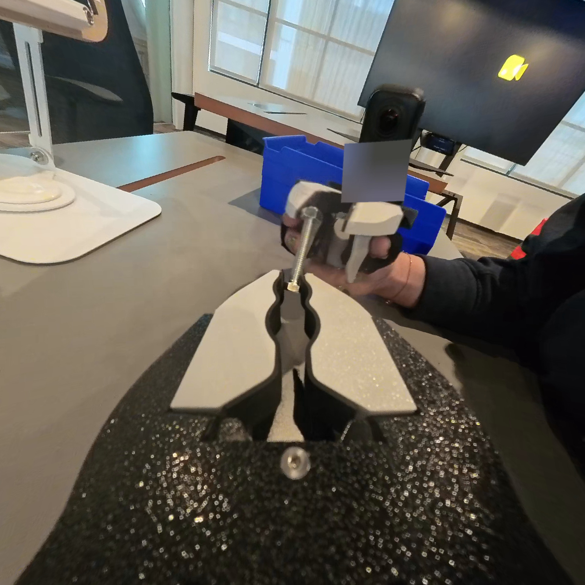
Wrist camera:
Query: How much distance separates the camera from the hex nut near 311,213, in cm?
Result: Roughly 12.6 cm.
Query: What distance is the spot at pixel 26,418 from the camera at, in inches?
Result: Roughly 5.0 in.
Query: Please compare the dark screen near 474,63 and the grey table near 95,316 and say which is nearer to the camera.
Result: The grey table.
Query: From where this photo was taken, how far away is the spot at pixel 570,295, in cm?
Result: Roughly 24.7 cm.
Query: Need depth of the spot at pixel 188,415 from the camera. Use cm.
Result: Roughly 6.2 cm.
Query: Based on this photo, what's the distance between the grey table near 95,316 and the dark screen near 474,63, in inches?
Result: Roughly 120.7 in.
